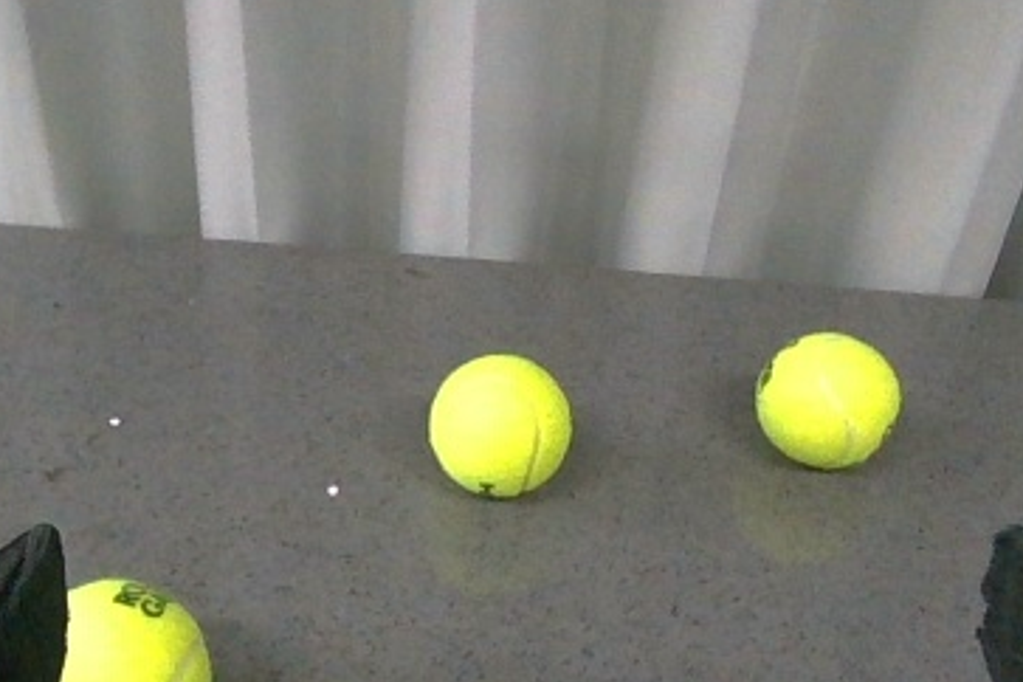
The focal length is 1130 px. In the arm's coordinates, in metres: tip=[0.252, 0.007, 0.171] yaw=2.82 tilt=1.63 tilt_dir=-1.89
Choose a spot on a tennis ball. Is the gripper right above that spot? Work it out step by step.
Tennis ball: pixel (131, 680)
Going straight down, the gripper lands: below the image
Gap right in the image ≈ -0.095 m
Gap up in the image ≈ 0.198 m
Image right, in the arm's axes = (cos(yaw), sin(yaw)) = (cos(2.82), sin(2.82)) = (-0.949, 0.316)
Image up, in the arm's axes = (-sin(yaw), cos(yaw)) = (-0.316, -0.949)
Move = gap right × image right + gap up × image up = -0.095 × (-0.949, 0.316) + 0.198 × (-0.316, -0.949) = (0.028, -0.218) m
Target = tip + move = (0.252, 0.007) + (0.028, -0.218) = (0.280, -0.211) m
Distance to move = √(0.028² + (-0.218)²) = 0.220 m
Lined up (within 0.02 m)? 0.220 ≥ 0.02, so no
